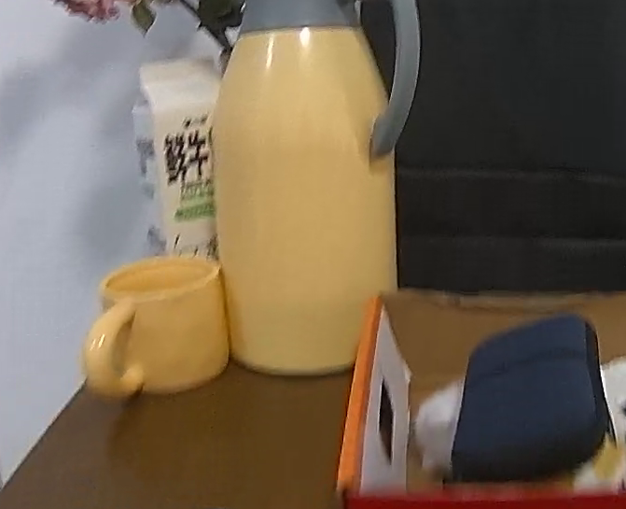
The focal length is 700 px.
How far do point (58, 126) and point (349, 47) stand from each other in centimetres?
43.7

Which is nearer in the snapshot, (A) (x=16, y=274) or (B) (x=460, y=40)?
(B) (x=460, y=40)

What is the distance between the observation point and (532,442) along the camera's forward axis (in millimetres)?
270

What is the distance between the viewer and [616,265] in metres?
0.606

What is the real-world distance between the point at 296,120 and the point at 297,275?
0.362 ft

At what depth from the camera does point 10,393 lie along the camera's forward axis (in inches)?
34.93

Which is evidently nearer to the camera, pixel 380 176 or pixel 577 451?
pixel 577 451

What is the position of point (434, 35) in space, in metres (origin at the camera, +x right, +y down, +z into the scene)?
(0.101, -0.198, 0.597)

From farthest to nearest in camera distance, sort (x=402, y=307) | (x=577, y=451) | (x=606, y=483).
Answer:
1. (x=402, y=307)
2. (x=606, y=483)
3. (x=577, y=451)

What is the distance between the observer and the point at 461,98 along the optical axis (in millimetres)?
605

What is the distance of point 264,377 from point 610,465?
284mm

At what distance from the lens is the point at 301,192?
48.8 centimetres

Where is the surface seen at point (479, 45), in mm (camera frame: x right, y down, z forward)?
(141, -189, 592)

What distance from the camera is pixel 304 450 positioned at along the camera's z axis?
42.0cm

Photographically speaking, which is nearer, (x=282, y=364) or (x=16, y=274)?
(x=282, y=364)

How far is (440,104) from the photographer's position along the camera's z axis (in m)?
0.610

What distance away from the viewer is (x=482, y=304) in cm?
46.2

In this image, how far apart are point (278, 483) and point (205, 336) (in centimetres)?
15.9

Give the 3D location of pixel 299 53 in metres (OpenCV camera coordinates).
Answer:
(-0.013, -0.140, 0.477)

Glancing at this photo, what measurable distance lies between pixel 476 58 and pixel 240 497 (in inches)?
16.60

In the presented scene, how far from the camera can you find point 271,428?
0.451m

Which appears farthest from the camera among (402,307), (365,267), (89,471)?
(365,267)

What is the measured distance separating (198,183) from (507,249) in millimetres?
283
